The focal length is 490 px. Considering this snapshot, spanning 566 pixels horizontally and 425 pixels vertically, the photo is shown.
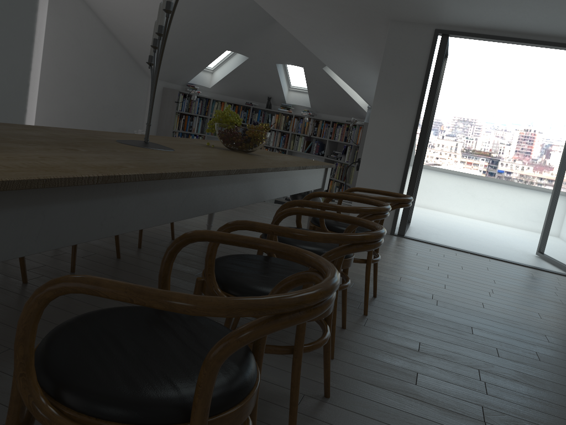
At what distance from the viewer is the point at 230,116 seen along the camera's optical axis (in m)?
3.09

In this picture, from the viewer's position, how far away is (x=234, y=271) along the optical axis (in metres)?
1.66

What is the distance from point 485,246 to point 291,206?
4852 millimetres

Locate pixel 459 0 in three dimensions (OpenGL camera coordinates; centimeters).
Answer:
(183, 204, -508)

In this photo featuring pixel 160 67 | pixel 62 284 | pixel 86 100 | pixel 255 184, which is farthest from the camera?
pixel 86 100

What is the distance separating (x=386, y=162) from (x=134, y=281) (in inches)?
149

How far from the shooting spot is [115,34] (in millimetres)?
8030

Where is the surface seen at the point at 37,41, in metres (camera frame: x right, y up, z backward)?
(-3.42, 2.18, -6.83)

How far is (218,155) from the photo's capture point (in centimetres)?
250

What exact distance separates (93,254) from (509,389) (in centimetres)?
246

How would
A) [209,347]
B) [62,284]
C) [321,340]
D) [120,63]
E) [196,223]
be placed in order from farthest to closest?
[120,63], [196,223], [321,340], [209,347], [62,284]

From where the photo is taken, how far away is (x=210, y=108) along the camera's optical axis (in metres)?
10.2

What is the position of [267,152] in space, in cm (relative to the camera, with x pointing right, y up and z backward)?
(-12, 34, -371)

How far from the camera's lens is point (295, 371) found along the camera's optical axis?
60.7 inches

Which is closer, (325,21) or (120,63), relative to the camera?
(325,21)

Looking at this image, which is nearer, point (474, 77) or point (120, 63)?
point (120, 63)

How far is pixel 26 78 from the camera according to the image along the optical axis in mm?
6935

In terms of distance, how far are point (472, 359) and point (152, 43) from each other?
2.32 metres

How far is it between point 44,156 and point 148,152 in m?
0.67

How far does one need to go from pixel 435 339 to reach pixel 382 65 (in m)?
3.82

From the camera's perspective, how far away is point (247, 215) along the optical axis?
5.37 m

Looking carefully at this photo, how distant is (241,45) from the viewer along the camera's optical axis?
912cm
